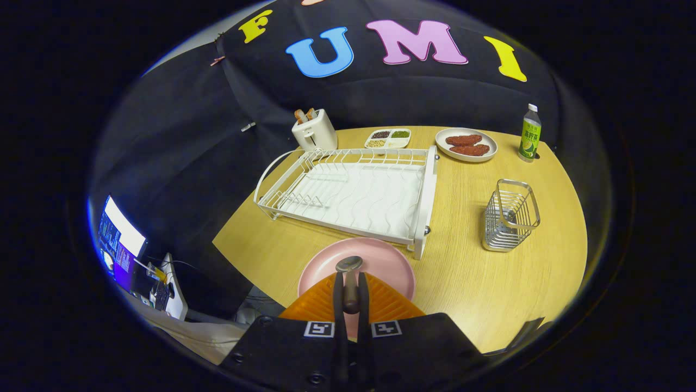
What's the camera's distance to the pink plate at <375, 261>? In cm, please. 28.3cm
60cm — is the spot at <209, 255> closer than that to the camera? No
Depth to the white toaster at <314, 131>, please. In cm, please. 54.0cm
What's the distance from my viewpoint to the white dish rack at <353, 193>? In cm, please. 42.6cm
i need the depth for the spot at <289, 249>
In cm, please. 36.5cm
